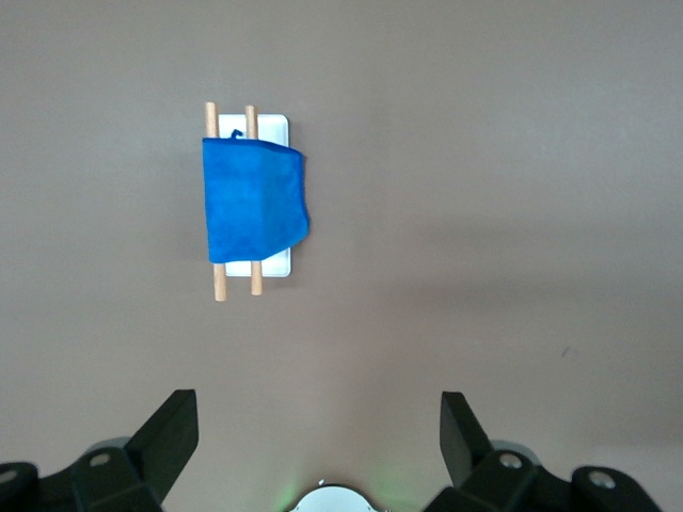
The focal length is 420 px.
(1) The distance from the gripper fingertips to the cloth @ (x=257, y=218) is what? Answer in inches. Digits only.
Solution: 15.5
